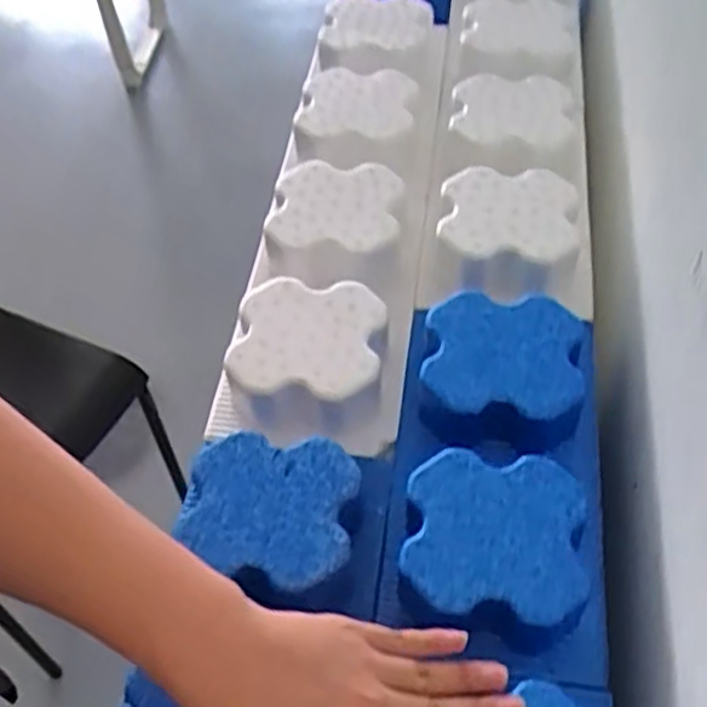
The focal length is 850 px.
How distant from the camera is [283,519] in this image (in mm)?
562

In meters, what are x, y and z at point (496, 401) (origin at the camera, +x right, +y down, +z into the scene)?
(0.103, 0.034, 0.615)

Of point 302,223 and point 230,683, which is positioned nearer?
point 230,683

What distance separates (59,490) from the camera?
43.2cm

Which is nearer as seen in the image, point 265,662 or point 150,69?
point 265,662

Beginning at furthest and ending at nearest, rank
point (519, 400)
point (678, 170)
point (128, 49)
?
1. point (128, 49)
2. point (678, 170)
3. point (519, 400)

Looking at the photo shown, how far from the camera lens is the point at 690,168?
0.85 m

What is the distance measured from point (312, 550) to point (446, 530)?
0.286 feet

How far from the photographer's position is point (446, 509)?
0.56 metres

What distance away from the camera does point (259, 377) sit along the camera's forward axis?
634 mm

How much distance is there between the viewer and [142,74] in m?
2.65

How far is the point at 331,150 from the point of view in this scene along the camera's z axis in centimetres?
83.5

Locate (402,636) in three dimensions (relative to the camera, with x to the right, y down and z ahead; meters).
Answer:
(0.028, 0.160, 0.483)

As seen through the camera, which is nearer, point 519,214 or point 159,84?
point 519,214

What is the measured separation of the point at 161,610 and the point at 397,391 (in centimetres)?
32.8

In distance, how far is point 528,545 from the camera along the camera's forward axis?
1.746 ft

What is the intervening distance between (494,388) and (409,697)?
237 millimetres

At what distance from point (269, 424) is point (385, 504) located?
11.0 cm

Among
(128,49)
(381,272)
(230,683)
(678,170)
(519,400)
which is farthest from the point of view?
(128,49)

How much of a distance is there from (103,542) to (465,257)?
0.40m

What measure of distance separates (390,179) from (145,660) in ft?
1.61

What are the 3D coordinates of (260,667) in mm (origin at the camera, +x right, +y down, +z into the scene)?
(-46, 157, 422)

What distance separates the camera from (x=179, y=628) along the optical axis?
0.42 metres
